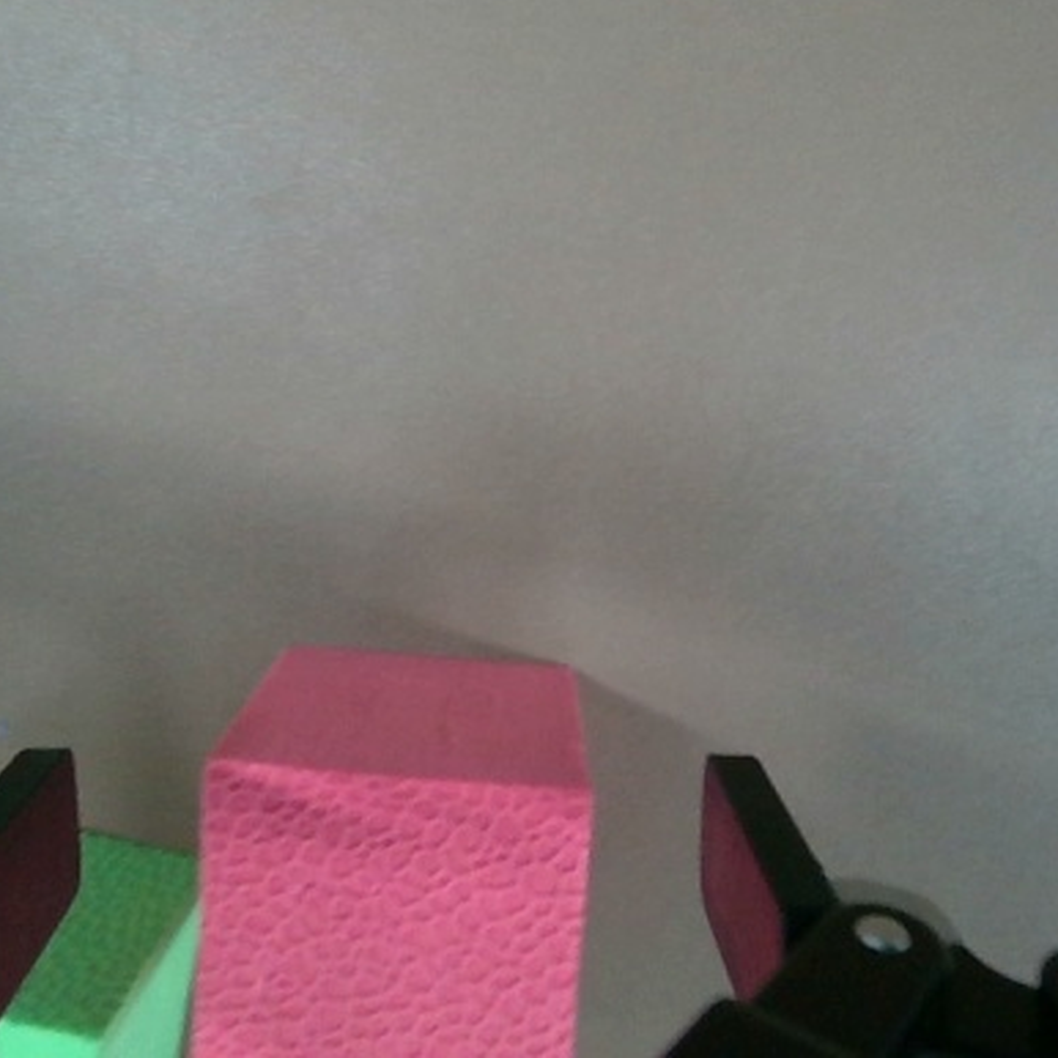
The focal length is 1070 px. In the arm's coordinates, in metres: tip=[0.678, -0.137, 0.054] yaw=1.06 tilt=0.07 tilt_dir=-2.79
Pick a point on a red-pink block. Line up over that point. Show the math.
Red-pink block: at (396, 798)
Where the gripper would land: (388, 813)
Offset right in the picture ≈ 0.002 m
Offset up in the picture ≈ 0.003 m
Picture right, in the arm's axes = (cos(yaw), sin(yaw)) = (cos(1.06), sin(1.06)) = (0.489, 0.872)
Picture up, in the arm's axes = (-sin(yaw), cos(yaw)) = (-0.872, 0.489)
Move = offset right · picture right + offset up · picture up = 0.002 · (0.489, 0.872) + 0.003 · (-0.872, 0.489) = (-0.002, 0.003) m
New position = tip + move = (0.678, -0.137) + (-0.002, 0.003) = (0.676, -0.134) m
Length of the move = √((-0.002)² + 0.003²) = 0.004 m
Lined up already (within 0.02 m)? 0.004 < 0.02, so yes
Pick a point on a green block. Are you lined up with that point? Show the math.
Green block: at (108, 988)
Where the gripper would land: (388, 813)
Offset right in the picture ≈ -0.053 m
Offset up in the picture ≈ -0.039 m
Picture right, in the arm's axes = (cos(yaw), sin(yaw)) = (cos(1.06), sin(1.06)) = (0.489, 0.872)
Picture up, in the arm's axes = (-sin(yaw), cos(yaw)) = (-0.872, 0.489)
Move = offset right · picture right + offset up · picture up = -0.053 · (0.489, 0.872) + (-0.039) · (-0.872, 0.489) = (0.008, -0.065) m
New position = tip + move = (0.678, -0.137) + (0.008, -0.065) = (0.686, -0.202) m
Length of the move = √(0.008² + (-0.065)²) = 0.065 m
Lined up (within 0.02 m)? 0.065 ≥ 0.02, so no
